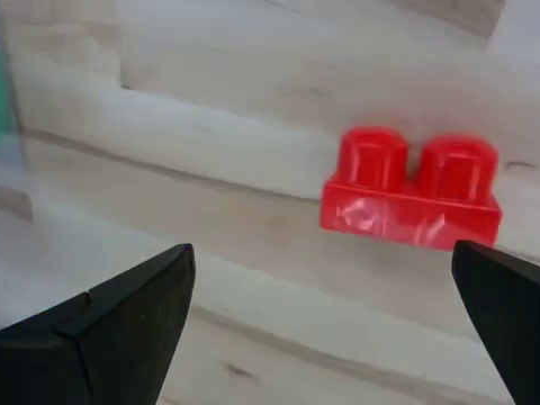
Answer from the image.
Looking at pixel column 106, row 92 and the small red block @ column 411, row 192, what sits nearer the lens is the small red block @ column 411, row 192.
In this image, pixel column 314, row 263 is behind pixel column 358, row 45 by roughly 0.053 m.
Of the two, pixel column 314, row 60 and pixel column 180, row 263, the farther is pixel column 314, row 60.
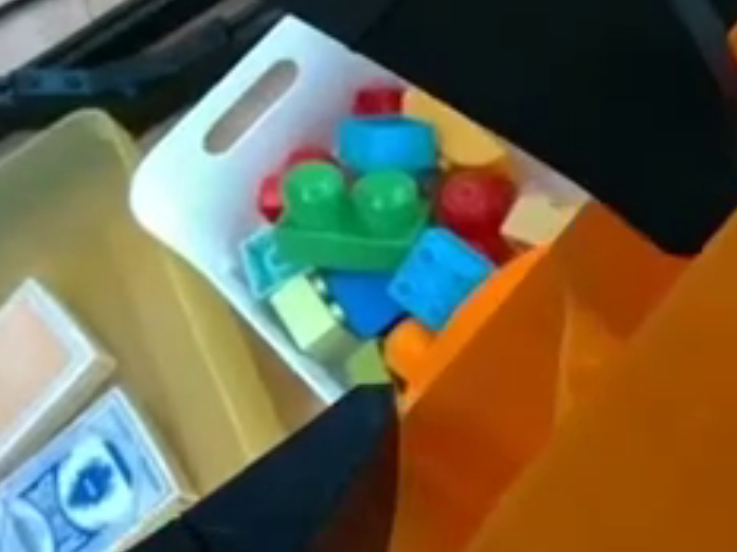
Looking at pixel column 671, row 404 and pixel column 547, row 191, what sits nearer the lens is pixel column 671, row 404.
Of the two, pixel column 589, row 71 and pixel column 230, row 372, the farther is pixel column 230, row 372.
